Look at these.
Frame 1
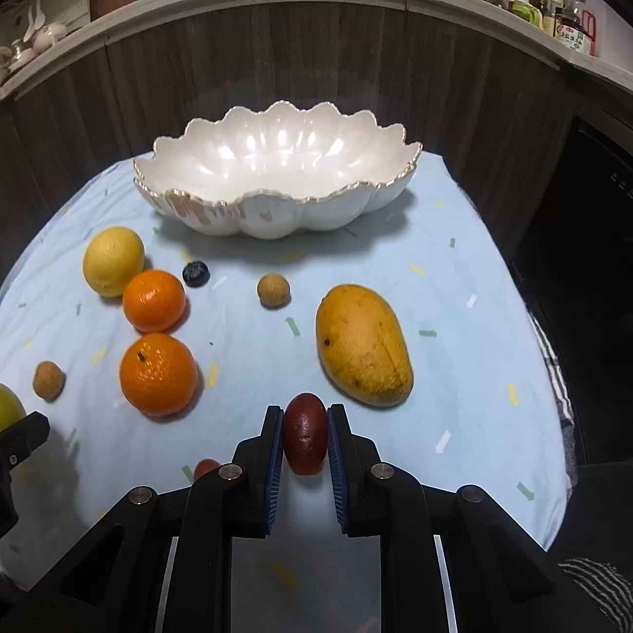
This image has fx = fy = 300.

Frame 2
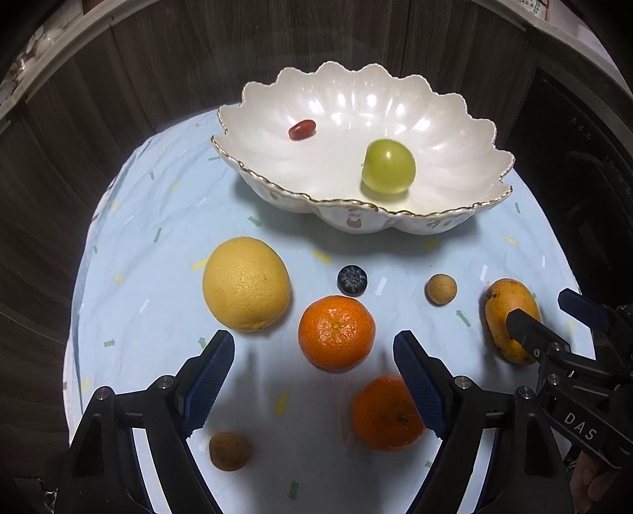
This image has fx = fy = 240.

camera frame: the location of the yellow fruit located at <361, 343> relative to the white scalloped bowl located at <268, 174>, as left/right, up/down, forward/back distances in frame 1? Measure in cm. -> 7.0 cm right, 19.1 cm down, 16.1 cm back
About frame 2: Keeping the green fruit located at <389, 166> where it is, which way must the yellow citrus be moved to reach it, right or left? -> right
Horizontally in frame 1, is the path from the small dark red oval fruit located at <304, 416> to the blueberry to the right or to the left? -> left
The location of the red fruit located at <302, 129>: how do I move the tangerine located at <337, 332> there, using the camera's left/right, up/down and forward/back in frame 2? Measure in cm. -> 2.5 cm left, 18.7 cm up, 10.8 cm forward
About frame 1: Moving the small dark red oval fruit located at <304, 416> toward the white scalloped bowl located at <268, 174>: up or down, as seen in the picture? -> up
